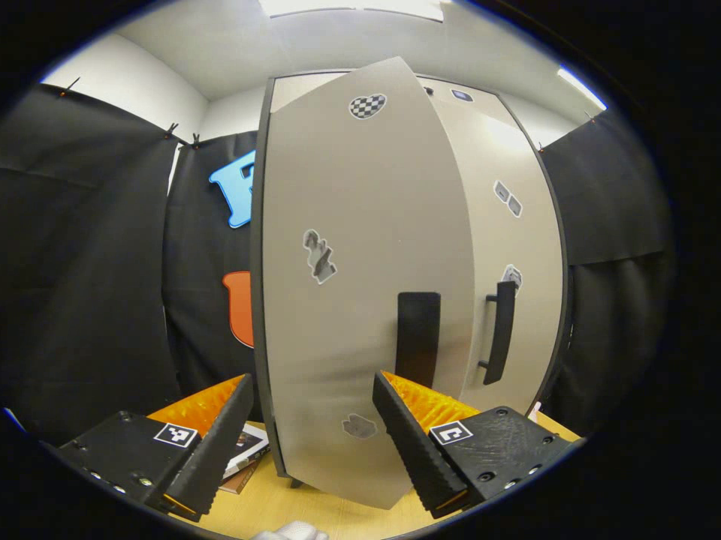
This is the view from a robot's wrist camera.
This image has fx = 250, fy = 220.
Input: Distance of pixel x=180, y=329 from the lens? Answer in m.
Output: 0.650 m
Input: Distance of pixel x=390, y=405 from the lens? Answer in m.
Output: 0.113 m
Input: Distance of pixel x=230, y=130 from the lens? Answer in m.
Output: 0.965 m
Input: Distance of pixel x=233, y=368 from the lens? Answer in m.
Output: 0.687 m
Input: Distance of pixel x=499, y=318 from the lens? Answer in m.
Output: 0.180 m
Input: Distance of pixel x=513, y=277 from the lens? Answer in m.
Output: 0.223 m
